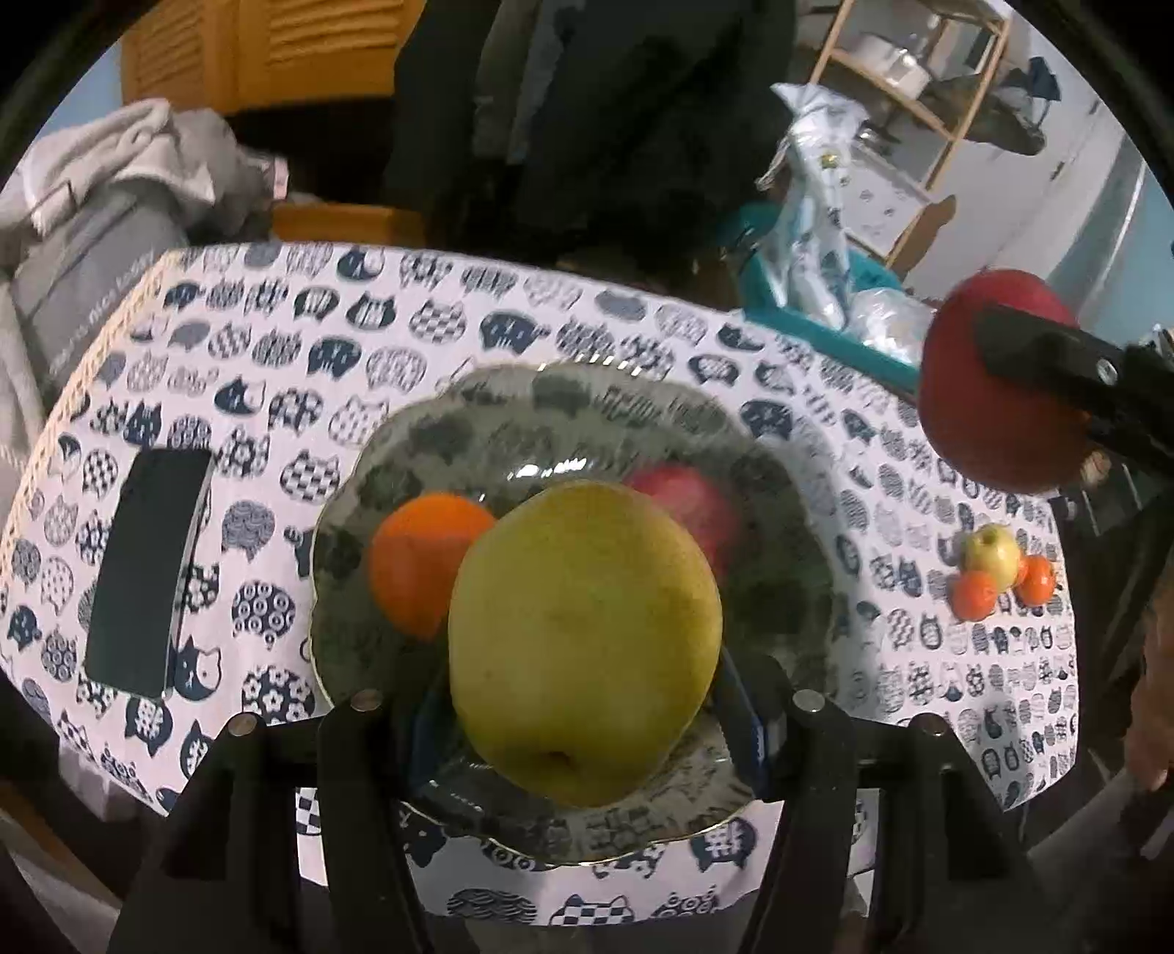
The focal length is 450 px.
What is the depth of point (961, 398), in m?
0.087
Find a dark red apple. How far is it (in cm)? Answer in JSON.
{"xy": [690, 498], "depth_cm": 20.5}
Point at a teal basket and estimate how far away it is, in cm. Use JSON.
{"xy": [752, 223], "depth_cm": 51.3}
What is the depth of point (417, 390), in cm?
27.5
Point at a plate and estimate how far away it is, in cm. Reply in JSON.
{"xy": [511, 432], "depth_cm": 27.7}
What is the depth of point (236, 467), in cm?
21.8
